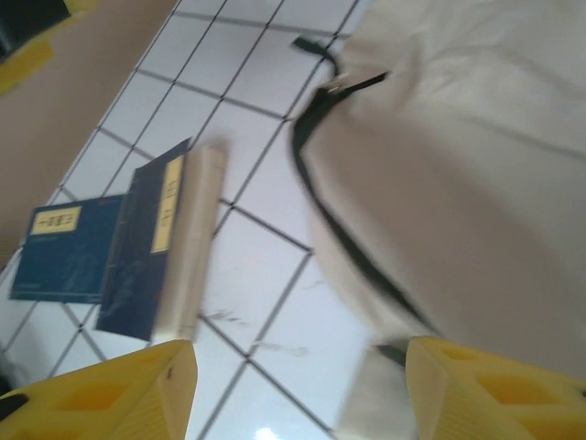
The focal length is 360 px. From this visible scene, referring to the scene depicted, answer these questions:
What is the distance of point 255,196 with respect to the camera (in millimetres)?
341

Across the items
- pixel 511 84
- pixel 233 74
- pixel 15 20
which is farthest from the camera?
pixel 233 74

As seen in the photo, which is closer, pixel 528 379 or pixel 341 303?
pixel 528 379

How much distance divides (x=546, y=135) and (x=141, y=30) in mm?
559

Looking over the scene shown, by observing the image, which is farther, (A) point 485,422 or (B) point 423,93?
(B) point 423,93

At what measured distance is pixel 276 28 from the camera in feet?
1.332

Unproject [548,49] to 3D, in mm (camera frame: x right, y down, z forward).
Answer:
(165, -112, 231)

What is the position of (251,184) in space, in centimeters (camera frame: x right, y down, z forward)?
(-4.0, -3.8, 34.8)

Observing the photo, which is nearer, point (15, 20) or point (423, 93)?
point (15, 20)

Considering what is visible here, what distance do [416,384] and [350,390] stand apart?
0.495 ft

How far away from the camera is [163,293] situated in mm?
315

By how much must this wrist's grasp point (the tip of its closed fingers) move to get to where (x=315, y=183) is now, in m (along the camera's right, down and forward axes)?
(0.010, -0.056, 0.100)

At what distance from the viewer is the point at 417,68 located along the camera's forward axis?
0.915 ft

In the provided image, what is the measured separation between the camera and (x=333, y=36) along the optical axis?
36.2cm

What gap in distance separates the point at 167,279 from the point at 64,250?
8.04 inches

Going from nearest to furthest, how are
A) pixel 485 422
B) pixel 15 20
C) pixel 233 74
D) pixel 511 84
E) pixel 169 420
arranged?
1. pixel 485 422
2. pixel 169 420
3. pixel 15 20
4. pixel 511 84
5. pixel 233 74

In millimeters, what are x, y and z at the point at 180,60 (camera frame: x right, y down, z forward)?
(-148, -216, 475)

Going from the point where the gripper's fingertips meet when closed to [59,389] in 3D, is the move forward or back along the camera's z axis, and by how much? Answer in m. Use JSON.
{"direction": "back", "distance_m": 0.027}

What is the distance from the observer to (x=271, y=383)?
27.4cm

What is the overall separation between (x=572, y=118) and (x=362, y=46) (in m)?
0.172

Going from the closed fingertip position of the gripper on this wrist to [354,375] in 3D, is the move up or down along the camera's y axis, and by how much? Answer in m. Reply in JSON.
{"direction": "down", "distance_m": 0.070}

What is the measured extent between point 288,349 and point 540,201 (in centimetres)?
19.6

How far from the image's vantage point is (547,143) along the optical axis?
0.712 feet

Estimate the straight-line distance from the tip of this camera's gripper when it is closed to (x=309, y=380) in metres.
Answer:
0.187

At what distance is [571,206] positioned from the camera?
0.201 m

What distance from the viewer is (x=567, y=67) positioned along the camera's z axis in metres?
0.222
